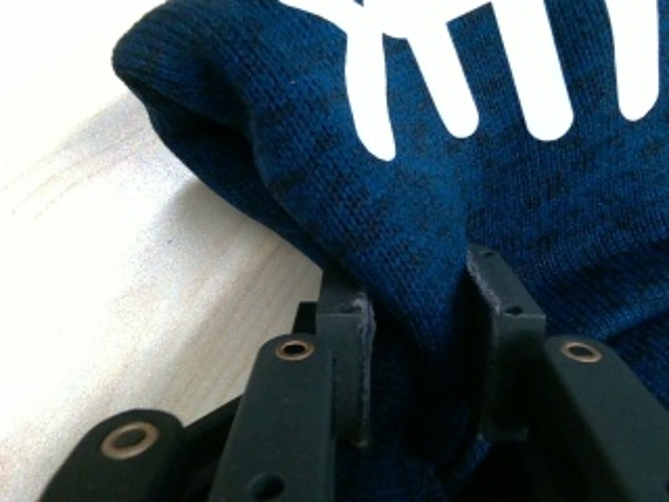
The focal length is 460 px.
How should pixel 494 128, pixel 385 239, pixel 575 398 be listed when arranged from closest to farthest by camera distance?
pixel 575 398, pixel 385 239, pixel 494 128

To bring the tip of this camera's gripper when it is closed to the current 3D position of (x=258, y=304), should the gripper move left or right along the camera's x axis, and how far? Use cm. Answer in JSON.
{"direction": "left", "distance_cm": 3.7}

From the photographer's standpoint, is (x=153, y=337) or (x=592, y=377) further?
(x=153, y=337)

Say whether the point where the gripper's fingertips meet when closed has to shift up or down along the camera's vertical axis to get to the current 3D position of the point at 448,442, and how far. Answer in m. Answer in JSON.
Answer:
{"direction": "down", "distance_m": 0.031}

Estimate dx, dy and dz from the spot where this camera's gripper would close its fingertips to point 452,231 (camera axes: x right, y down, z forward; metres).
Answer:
(0.005, -0.012, -0.023)

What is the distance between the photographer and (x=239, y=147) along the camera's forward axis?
8.8 cm

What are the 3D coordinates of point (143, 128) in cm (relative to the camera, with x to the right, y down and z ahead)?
(-4.7, -3.0, 11.6)

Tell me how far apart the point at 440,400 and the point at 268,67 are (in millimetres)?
68

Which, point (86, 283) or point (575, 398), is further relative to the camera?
point (86, 283)

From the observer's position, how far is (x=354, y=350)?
0.077m

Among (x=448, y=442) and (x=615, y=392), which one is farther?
(x=448, y=442)

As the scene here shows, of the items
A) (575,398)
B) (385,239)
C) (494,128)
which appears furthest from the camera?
(494,128)

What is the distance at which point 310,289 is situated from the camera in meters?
0.110

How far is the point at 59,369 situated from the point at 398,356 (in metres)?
0.071

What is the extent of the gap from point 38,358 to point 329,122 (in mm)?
79

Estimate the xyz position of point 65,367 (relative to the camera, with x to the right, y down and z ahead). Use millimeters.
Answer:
(-56, 25, 100)

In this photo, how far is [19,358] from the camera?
0.099m

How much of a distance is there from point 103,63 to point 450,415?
117 mm

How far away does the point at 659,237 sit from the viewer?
10.1 cm

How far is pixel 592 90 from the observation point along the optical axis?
103mm

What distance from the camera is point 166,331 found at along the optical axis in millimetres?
106

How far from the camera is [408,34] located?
3.77 inches

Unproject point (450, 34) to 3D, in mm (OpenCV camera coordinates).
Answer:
(25, -47, 97)

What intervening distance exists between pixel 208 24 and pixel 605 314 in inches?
3.72

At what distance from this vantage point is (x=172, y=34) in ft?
0.245

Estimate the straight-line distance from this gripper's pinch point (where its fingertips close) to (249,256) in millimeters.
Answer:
40

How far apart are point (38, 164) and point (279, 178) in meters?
0.066
